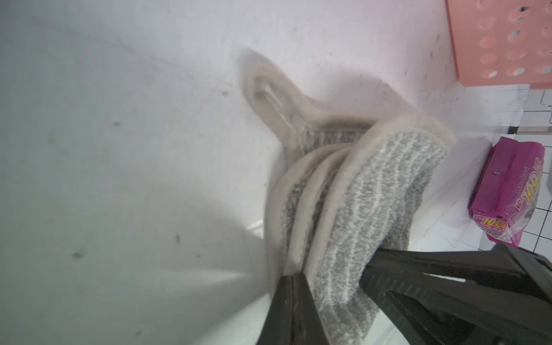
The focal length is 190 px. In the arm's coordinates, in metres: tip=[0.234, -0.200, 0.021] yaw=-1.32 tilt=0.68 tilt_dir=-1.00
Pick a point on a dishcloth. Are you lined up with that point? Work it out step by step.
Dishcloth: at (387, 193)
Spot straight below the gripper: (275, 275)
Gap right in the image ≈ 0.057 m
Gap up in the image ≈ 0.036 m
Image right, in the arm's axes = (cos(yaw), sin(yaw)) = (cos(-1.32), sin(-1.32)) = (0.248, -0.969)
Image up, in the arm's axes = (-sin(yaw), cos(yaw)) = (0.969, 0.248)
Move = gap right × image right + gap up × image up = 0.057 × (0.248, -0.969) + 0.036 × (0.969, 0.248) = (0.049, -0.046) m
Target = tip + move = (0.234, -0.200) + (0.049, -0.046) = (0.283, -0.246) m
Length of the move = √(0.049² + (-0.046)²) = 0.067 m
Lined up (within 0.02 m)? 0.067 ≥ 0.02, so no
